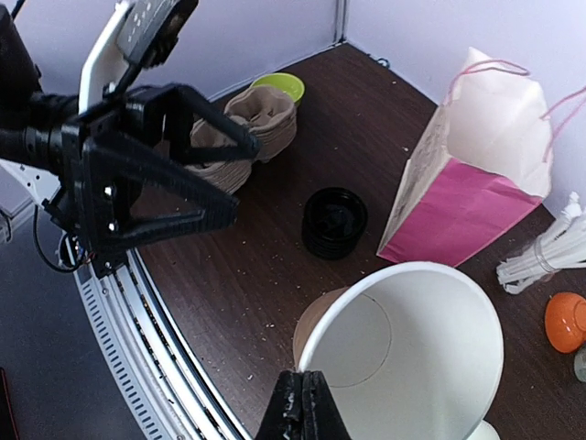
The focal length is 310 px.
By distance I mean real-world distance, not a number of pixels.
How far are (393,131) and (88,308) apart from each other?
676 millimetres

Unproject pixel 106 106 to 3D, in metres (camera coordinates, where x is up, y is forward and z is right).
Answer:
(0.066, 0.154, -0.114)

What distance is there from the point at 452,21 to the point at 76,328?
0.926 meters

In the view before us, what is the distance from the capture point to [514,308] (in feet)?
1.425

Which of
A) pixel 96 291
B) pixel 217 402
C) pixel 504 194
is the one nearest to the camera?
pixel 504 194

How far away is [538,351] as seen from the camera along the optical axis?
0.394m

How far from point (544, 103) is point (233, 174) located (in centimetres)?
45.3

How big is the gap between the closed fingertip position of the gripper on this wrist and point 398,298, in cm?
7.4

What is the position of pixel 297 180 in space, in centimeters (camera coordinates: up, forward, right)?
(6.6, 55.4, -0.1)

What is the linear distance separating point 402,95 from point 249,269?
1.701 ft

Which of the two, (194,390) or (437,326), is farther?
(194,390)

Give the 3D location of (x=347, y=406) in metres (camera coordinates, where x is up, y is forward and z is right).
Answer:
(-0.104, 0.148, 0.027)

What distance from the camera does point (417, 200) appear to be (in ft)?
1.040

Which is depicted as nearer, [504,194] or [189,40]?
[504,194]

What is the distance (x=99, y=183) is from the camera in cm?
12.9

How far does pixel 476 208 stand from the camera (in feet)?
0.933

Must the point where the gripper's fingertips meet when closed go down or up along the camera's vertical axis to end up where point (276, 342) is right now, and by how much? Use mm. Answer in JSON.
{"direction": "down", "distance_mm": 127}

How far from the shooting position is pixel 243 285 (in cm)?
46.8

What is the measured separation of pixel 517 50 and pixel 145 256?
30.38 inches

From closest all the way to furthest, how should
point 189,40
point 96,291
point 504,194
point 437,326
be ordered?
point 437,326, point 504,194, point 96,291, point 189,40

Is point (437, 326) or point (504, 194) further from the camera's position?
point (504, 194)

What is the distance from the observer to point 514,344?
406 mm

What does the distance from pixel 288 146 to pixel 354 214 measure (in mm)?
221

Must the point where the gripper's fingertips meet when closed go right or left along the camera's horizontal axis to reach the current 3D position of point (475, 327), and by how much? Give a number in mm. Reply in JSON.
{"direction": "right", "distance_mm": 74}

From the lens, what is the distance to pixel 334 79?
68.6cm

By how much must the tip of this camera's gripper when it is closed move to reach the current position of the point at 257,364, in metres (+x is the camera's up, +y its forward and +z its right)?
(-0.158, 0.321, -0.059)

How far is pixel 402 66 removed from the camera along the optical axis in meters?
0.694
